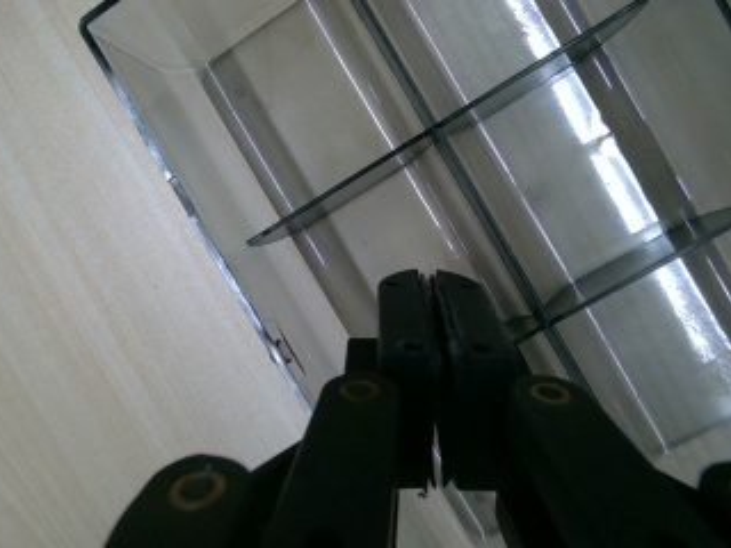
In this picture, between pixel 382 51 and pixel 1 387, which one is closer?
pixel 382 51

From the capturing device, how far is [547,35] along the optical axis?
14.4 cm

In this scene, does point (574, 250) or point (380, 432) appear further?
point (574, 250)

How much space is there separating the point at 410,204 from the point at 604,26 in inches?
2.83

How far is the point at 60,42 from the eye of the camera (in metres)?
0.168

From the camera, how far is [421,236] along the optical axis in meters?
0.156

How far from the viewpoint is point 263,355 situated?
169mm

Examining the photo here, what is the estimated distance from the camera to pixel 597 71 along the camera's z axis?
0.469 feet

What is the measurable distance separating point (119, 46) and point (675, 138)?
0.579 ft

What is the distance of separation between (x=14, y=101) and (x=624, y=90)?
0.199m

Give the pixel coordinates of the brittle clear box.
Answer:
[601,149]

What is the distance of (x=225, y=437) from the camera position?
17.4cm

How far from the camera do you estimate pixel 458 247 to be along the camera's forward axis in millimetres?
155

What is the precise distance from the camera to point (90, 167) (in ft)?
0.560

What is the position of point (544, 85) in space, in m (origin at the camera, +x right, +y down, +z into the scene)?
(0.053, -0.056, 0.146)

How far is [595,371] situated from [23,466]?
20.5cm

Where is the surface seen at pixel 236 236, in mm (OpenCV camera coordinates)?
(-43, -12, 166)

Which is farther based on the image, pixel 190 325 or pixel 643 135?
pixel 190 325
